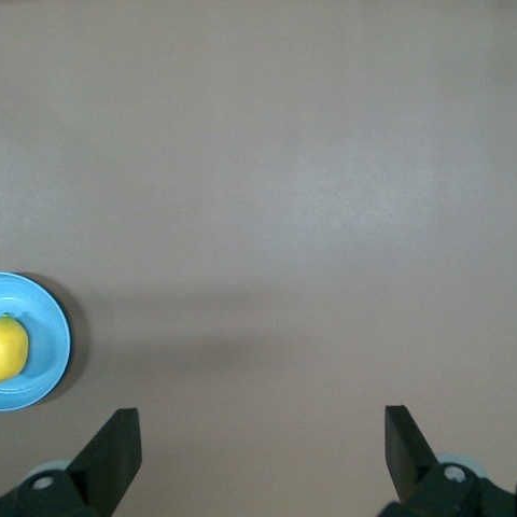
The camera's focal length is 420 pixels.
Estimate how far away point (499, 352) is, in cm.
62.0
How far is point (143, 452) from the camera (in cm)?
61.6
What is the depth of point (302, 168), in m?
0.60
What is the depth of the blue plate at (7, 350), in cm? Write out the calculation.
True size ≈ 19.4 cm
Opposite edges: (7, 273), (7, 409)
Apparent size = 409 - 273 = 136 px
Distance = focal length * true size / apparent size = 420 * 19.4 / 136 = 59.9 cm
